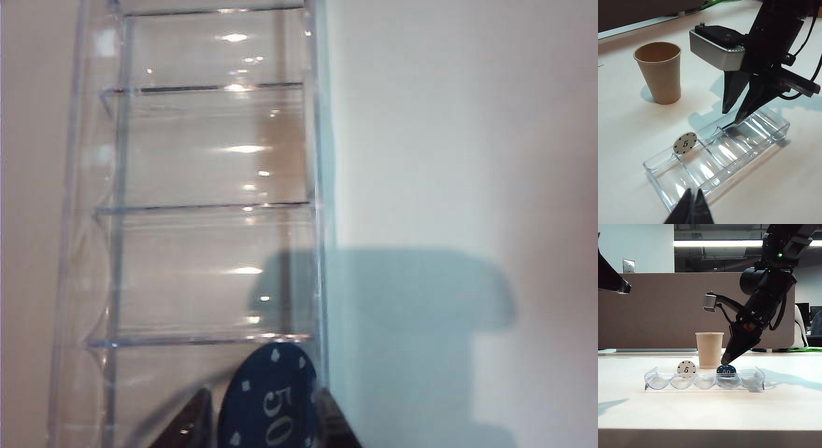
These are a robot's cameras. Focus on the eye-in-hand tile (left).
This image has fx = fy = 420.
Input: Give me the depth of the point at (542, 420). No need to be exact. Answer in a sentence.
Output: That's 131 mm.
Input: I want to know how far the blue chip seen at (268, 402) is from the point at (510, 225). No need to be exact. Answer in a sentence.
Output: They're about 96 mm apart.
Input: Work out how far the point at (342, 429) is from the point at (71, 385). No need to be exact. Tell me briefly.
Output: Around 100 mm, point to point.
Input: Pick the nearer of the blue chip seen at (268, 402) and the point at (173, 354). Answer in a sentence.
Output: I'd say the blue chip seen at (268, 402).
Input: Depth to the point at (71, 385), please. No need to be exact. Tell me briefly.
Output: Estimated at 138 mm.
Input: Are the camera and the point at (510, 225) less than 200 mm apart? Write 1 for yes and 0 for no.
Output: 1
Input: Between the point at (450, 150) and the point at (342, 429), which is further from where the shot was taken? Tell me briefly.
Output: Looks like the point at (450, 150).
